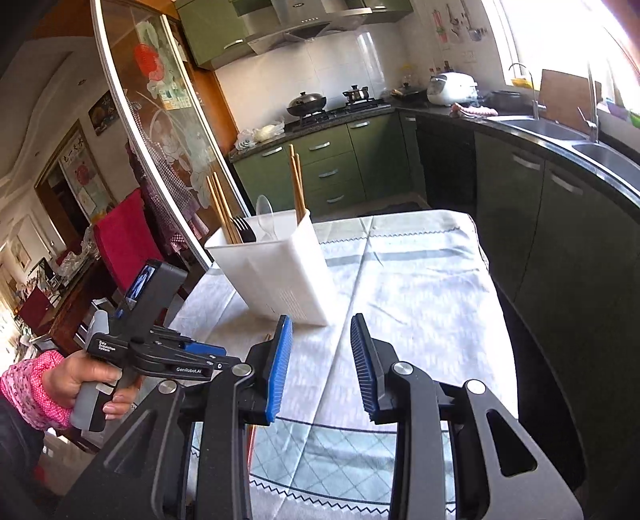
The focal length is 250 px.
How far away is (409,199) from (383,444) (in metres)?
1.91

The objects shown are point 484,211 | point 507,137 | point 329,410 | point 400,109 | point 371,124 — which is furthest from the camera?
point 371,124

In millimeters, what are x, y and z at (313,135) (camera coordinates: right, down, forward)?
(-33, -893, 1556)

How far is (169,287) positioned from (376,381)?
0.19 m

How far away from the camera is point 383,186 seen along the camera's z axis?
183.0 cm

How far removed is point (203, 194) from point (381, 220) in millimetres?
1062

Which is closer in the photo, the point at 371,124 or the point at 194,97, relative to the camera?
the point at 194,97

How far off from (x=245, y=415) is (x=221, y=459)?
0.02m

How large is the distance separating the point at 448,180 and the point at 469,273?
3.604 feet

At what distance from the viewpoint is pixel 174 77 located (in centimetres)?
98.5

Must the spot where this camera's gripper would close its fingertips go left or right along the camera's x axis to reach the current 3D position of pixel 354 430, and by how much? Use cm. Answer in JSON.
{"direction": "right", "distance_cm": 3.8}

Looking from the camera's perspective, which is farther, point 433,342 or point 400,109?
point 400,109

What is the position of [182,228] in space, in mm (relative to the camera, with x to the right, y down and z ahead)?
(-578, -153, 932)

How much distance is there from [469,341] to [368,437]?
0.16 metres

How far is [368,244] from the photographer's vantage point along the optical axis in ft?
1.49

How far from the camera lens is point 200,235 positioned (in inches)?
47.43

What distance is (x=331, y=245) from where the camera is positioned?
49.1cm

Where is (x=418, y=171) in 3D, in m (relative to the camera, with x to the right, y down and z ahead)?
(0.725, -0.670, 1.590)

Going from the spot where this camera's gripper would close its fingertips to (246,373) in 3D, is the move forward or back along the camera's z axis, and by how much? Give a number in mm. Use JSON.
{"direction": "back", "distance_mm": 52}

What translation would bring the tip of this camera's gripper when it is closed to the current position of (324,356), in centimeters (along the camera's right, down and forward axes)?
(0.7, 8.4, 17.8)

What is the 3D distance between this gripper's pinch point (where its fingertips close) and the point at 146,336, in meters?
0.16

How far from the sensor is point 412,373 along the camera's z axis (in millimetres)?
74

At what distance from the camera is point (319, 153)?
5.375 ft

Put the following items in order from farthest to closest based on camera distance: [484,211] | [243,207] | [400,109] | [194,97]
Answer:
[243,207], [400,109], [194,97], [484,211]

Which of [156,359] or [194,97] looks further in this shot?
[194,97]

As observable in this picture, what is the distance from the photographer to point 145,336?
17.1cm

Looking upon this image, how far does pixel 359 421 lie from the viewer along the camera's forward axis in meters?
0.23
